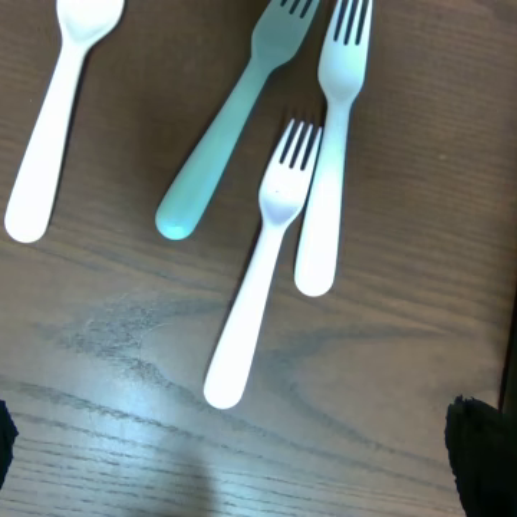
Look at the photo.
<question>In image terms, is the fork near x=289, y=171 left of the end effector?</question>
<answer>No</answer>
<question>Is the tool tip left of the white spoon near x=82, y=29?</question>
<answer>No</answer>
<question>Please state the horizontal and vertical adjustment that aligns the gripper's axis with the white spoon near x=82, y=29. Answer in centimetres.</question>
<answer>Go 7.4 cm to the left and 7.4 cm up.</answer>
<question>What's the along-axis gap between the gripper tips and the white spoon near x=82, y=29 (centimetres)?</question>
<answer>It's 19.8 cm.</answer>
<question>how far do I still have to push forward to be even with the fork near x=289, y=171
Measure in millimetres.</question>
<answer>178 mm ahead.</answer>
